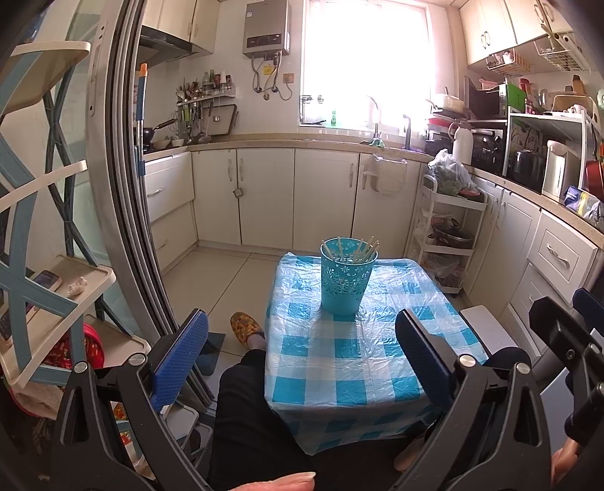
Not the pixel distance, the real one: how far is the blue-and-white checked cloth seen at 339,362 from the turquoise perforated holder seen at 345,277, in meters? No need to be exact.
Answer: ~0.18m
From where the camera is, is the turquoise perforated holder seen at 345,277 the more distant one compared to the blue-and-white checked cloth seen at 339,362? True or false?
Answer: true
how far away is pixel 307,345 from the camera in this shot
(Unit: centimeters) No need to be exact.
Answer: ~46cm
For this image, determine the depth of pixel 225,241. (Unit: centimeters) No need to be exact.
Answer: ~163cm
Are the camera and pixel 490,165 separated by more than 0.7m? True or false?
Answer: true
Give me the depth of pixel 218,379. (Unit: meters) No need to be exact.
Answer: ~0.77m
